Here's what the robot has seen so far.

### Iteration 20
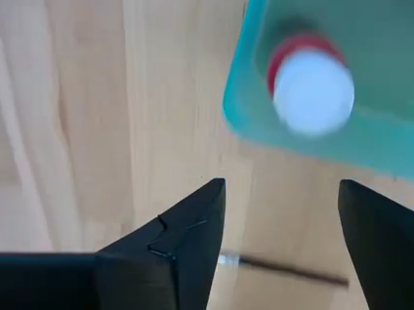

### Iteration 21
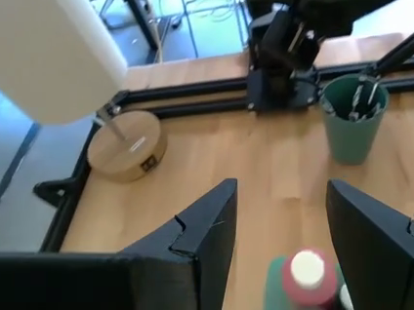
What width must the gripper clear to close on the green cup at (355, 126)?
7.1 cm.
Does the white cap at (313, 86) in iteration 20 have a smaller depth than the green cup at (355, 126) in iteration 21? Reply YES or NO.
YES.
